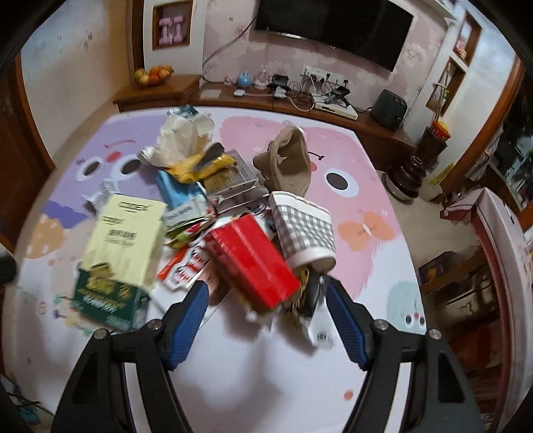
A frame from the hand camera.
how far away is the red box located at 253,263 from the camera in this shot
It's about 15.5 cm away.
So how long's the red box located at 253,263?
Best guess, 7.6 cm.
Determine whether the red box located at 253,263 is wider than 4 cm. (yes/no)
yes
